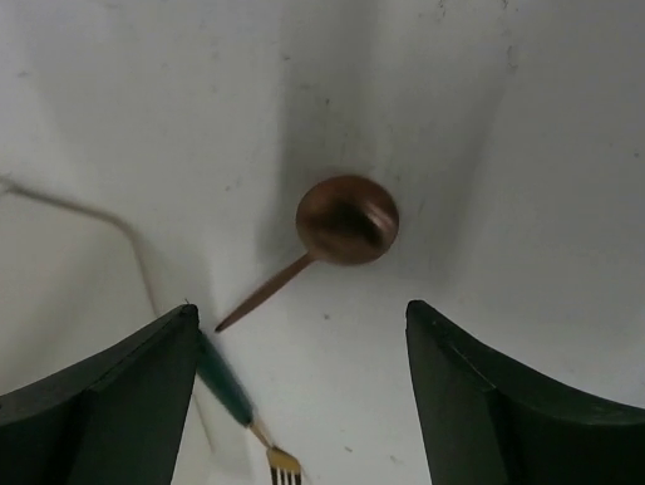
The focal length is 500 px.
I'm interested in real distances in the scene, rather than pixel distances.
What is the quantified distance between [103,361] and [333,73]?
0.08 metres

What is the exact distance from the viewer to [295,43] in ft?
0.38

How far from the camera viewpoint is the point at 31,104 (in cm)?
15.9

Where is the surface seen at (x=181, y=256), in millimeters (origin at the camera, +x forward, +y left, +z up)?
(195, 56, -6)

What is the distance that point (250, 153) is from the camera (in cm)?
14.5

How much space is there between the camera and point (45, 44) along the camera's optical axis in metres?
0.14

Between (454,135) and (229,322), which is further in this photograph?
(229,322)

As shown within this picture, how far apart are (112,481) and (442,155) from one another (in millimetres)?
100

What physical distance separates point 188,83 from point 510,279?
0.353 ft

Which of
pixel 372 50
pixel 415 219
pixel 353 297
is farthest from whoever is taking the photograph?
pixel 353 297

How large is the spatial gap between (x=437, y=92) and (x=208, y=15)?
2.23 inches

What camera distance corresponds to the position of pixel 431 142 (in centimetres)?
12.3

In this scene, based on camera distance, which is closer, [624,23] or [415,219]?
[624,23]

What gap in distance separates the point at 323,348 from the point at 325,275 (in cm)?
4.9

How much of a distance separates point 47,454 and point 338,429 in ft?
0.72

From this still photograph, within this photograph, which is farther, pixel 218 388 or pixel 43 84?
pixel 218 388

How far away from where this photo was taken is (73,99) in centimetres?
15.2

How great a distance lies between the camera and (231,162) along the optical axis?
15.0cm

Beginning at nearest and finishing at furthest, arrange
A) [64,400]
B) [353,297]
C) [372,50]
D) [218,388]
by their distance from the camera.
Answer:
[64,400] < [372,50] < [353,297] < [218,388]

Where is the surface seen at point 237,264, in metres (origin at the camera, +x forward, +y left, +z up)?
(0.186, 0.032, -0.008)

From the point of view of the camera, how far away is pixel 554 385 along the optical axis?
82 millimetres

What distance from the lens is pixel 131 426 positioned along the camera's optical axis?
93 millimetres

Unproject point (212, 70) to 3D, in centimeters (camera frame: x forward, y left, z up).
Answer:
(12.8, 2.8, 4.4)
